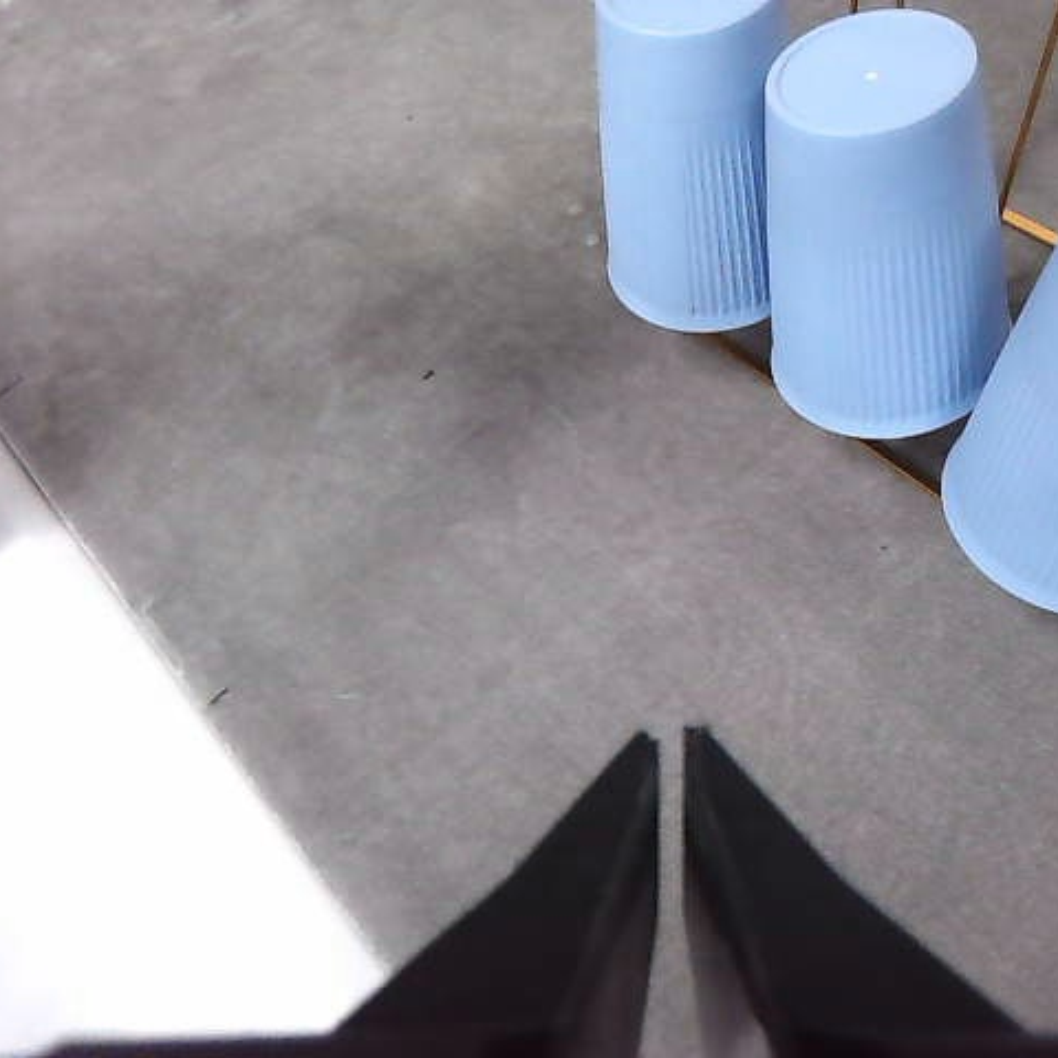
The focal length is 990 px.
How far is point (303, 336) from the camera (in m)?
0.46
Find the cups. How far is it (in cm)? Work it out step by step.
Position in the image: (882, 217)
Edge pixels: (769, 229), (1000, 220)
Apparent size = √((1000 - 769)² + (229 - 220)²) = 231 px
True size ≈ 6.7 cm
Distance = focal length · true size / apparent size = 990 · 6.7 / 231 = 28.7 cm
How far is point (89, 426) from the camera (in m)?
0.45
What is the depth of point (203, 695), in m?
0.37
